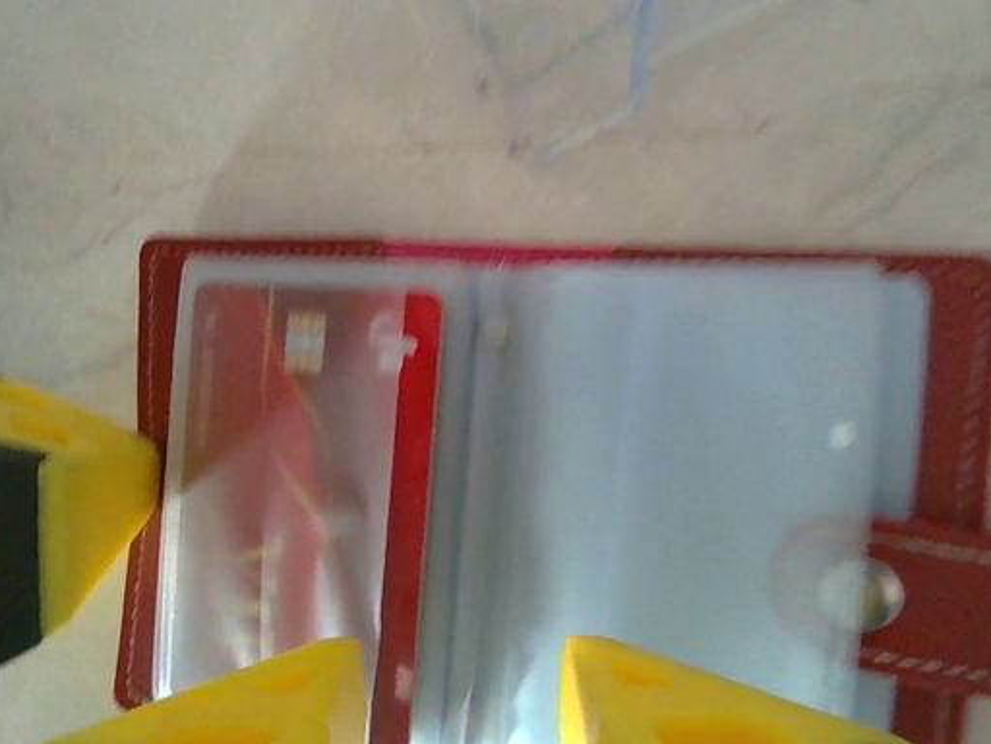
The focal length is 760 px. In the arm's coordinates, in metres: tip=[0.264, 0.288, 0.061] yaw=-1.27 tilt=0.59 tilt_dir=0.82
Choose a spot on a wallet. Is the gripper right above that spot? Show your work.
Wallet: pixel (459, 456)
Spot straight below the gripper: (530, 606)
Offset right in the image ≈ -0.013 m
Offset up in the image ≈ 0.025 m
Image right, in the arm's axes = (cos(yaw), sin(yaw)) = (cos(-1.27), sin(-1.27)) = (0.296, -0.955)
Image up, in the arm's axes = (-sin(yaw), cos(yaw)) = (0.955, 0.296)
Move = offset right * image right + offset up * image up = -0.013 * (0.296, -0.955) + 0.025 * (0.955, 0.296) = (0.020, 0.020) m
Goal = tip + move = (0.264, 0.288) + (0.020, 0.020) = (0.284, 0.308) m
Length of the move = sqrt(0.020^2 + 0.020^2) = 0.028 m
Lined up (within 0.02 m)? 0.028 >= 0.02, so no
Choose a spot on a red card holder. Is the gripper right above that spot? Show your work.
Red card holder: pixel (984, 624)
Spot straight below the gripper: (530, 606)
Offset right in the image ≈ 0.068 m
Offset up in the image ≈ -0.001 m
Image right, in the arm's axes = (cos(yaw), sin(yaw)) = (cos(-1.27), sin(-1.27)) = (0.296, -0.955)
Image up, in the arm's axes = (-sin(yaw), cos(yaw)) = (0.955, 0.296)
Move = offset right * image right + offset up * image up = 0.068 * (0.296, -0.955) + (-0.001) * (0.955, 0.296) = (0.019, -0.065) m
Goal = tip + move = (0.264, 0.288) + (0.019, -0.065) = (0.283, 0.223) m
Length of the move = sqrt(0.019^2 + (-0.065)^2) = 0.068 m
Lined up (within 0.02 m)? 0.068 >= 0.02, so no
